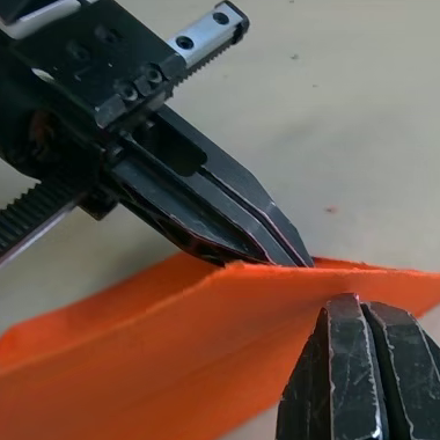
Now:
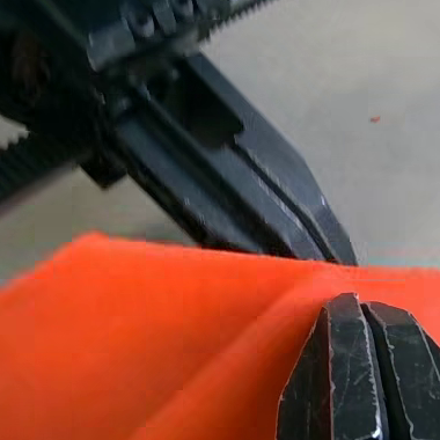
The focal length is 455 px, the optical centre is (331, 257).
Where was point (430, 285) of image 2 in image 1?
hidden
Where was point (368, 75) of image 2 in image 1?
[328, 166]
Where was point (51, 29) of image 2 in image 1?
moved
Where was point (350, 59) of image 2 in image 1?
[312, 150]
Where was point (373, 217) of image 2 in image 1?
hidden
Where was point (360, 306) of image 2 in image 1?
on the gripper
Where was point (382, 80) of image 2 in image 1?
[340, 171]
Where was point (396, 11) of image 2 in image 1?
[356, 103]
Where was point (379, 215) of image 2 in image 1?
hidden
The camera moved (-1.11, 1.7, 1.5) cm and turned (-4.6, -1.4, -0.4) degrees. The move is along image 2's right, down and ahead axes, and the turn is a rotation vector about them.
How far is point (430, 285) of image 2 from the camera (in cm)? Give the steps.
Same point in image 1: hidden, so can't triangulate
Depth by eye ≈ 11.7 cm
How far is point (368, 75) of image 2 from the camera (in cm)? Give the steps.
Same point in image 1: (328, 166)
Lens distortion: small
Without the rotation = (328, 166) rotated by (4.6, 1.4, 0.4) degrees = (340, 127)
Parallax in y = 127 - 75 = 52 px
Pixels from centre = 127 - 257 = -130 px
Depth = (focal length * move down - pixels from centre * move ahead) / parallax = (455 * 1.7 - (-130) * 1.5) / 52 = (773.5 - (-195)) / 52 = 968.5 / 52 = 18.6 cm
